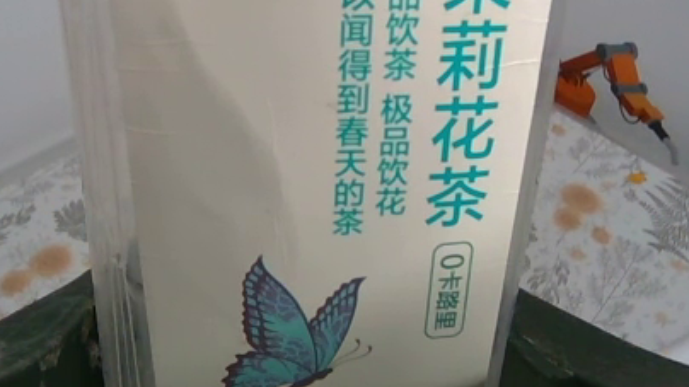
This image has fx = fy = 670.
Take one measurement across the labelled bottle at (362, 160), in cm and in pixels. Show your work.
Real span ≈ 5.2 cm
Edges: (82, 160), (539, 160)
Apparent span = 539 − 82 = 457 px
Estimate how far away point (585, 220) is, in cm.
74.9
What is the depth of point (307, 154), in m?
0.069
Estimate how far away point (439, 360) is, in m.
0.083
